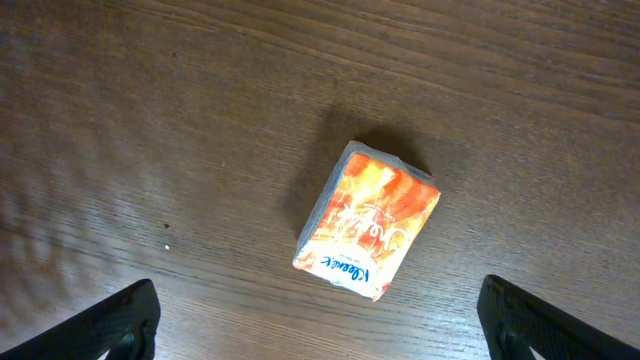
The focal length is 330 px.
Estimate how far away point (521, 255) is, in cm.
19.1
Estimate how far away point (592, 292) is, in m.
0.19
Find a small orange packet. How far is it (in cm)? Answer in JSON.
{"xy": [376, 203], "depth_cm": 16.6}
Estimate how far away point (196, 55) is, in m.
0.18
